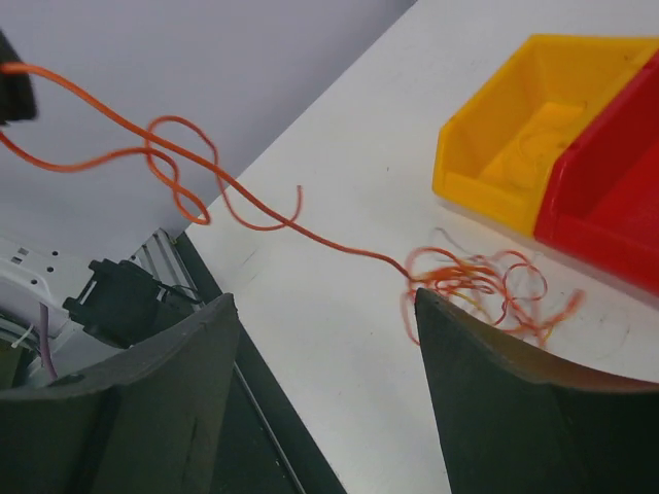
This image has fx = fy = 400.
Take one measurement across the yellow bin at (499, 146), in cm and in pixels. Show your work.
Real size ≈ 18.5 cm
Opposite edges: (469, 208), (585, 37)
Size in pixels = sqrt((585 - 469)^2 + (208 - 37)^2) = 207 px
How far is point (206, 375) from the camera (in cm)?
10.9
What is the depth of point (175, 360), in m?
0.09
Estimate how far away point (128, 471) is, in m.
0.07
